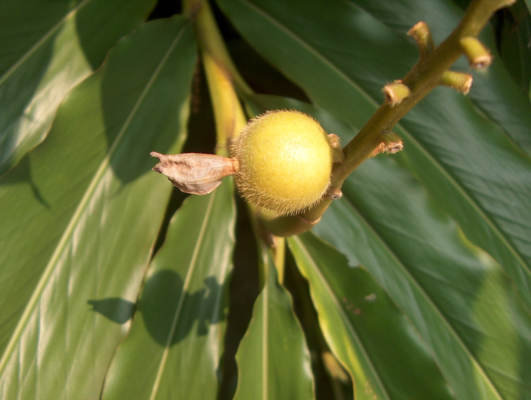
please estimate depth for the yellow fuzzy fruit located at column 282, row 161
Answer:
~10.4cm
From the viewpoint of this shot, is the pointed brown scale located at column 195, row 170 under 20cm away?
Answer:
yep
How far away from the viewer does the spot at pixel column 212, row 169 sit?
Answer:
~11.0cm
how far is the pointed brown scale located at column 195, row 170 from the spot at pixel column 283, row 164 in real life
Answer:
~2.1cm
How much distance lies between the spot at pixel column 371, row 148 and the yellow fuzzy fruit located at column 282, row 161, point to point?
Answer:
~2.0cm
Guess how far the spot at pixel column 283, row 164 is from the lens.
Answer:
~10.4cm
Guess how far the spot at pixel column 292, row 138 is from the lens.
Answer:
~10.4cm
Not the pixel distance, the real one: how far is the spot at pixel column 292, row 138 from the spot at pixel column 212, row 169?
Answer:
~2.1cm
